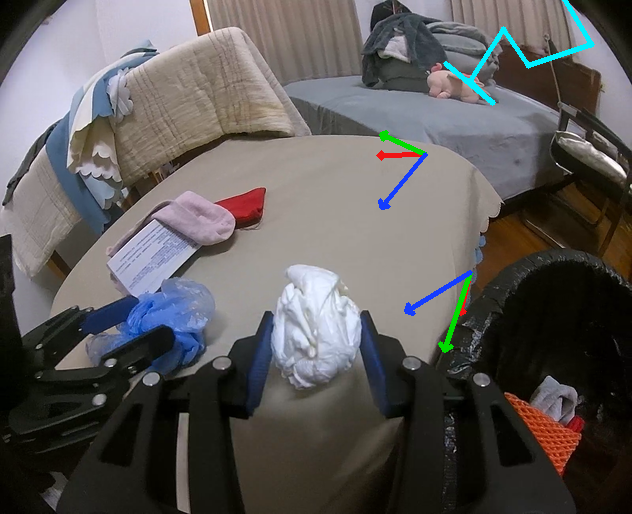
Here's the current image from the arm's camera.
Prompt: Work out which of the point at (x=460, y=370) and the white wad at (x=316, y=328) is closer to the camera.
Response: The white wad at (x=316, y=328).

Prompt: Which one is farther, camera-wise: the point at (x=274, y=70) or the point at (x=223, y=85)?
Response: The point at (x=274, y=70).

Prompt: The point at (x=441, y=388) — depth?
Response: 62 mm.

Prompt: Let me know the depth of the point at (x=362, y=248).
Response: 210 mm.

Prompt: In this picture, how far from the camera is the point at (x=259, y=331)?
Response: 100 mm.

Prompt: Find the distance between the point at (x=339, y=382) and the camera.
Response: 137 mm.

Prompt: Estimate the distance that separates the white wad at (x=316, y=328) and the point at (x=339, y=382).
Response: 71 mm.

